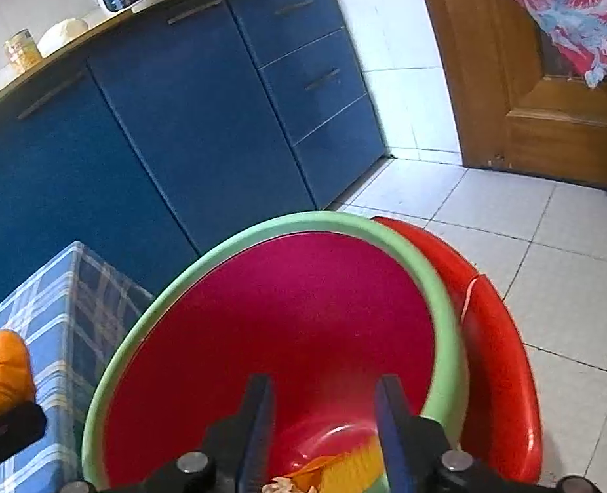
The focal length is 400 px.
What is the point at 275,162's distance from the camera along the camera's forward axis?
3.540 ft

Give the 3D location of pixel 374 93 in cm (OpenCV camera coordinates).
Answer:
(23.3, -52.2, 128.3)

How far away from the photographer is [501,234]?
947 millimetres

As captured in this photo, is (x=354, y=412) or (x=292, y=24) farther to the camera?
(x=292, y=24)

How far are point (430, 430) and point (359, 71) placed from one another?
1.314 metres

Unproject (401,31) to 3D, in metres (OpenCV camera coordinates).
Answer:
(0.279, -0.649, 1.055)

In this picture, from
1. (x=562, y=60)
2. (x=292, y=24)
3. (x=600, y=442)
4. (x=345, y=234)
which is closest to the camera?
(x=345, y=234)

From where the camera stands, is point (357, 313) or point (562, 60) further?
point (562, 60)

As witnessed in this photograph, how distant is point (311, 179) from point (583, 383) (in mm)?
898

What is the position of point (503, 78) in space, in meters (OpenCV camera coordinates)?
(0.526, -0.465, 0.919)

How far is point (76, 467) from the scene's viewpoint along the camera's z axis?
19.3 cm

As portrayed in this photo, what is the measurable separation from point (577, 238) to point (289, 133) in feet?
2.661

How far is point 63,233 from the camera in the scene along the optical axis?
2.360ft

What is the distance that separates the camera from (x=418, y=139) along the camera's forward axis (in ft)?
4.252

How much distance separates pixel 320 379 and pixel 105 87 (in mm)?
714

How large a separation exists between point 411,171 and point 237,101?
2.135 ft

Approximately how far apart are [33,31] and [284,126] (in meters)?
0.891

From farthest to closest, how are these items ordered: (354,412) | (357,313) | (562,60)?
(562,60)
(354,412)
(357,313)

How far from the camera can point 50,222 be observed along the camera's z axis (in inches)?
27.32

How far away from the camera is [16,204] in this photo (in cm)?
63.6

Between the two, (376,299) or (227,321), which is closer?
(376,299)

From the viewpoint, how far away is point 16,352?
151 millimetres

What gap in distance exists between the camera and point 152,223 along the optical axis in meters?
0.864
